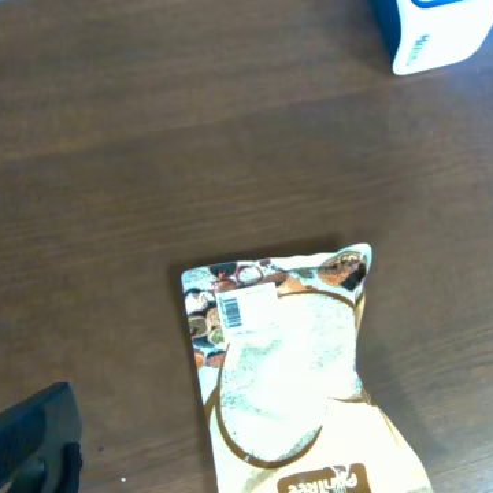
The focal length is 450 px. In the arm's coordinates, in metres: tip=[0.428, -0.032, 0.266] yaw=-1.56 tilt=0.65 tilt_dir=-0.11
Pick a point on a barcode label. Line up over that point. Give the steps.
Barcode label: at (248, 303)
Spot straight below the gripper: (270, 352)
Gap right in the image ≈ -0.019 m
Gap up in the image ≈ 0.039 m
Image right, in the arm's axes = (cos(yaw), sin(yaw)) = (cos(-1.56), sin(-1.56)) = (0.011, -1.000)
Image up, in the arm's axes = (-sin(yaw), cos(yaw)) = (1.000, 0.011)
Move = gap right · image right + gap up · image up = -0.019 · (0.011, -1.000) + 0.039 · (1.000, 0.011) = (0.039, 0.019) m
Target = tip + move = (0.428, -0.032) + (0.039, 0.019) = (0.467, -0.013) m
Length of the move = √(0.039² + 0.019²) = 0.043 m
Lined up already (within 0.02 m)? 0.043 ≥ 0.02, so no
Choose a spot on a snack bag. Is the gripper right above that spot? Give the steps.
Snack bag: at (306, 438)
Spot straight below the gripper: (270, 352)
Gap right in the image ≈ 0.028 m
Gap up in the image ≈ -0.064 m
Image right, in the arm's axes = (cos(yaw), sin(yaw)) = (cos(-1.56), sin(-1.56)) = (0.011, -1.000)
Image up, in the arm's axes = (-sin(yaw), cos(yaw)) = (1.000, 0.011)
Move = gap right · image right + gap up · image up = 0.028 · (0.011, -1.000) + (-0.064) · (1.000, 0.011) = (-0.064, -0.029) m
Target = tip + move = (0.428, -0.032) + (-0.064, -0.029) = (0.364, -0.061) m
Length of the move = √((-0.064)² + (-0.029)²) = 0.070 m
Lined up (within 0.02 m)? 0.070 ≥ 0.02, so no
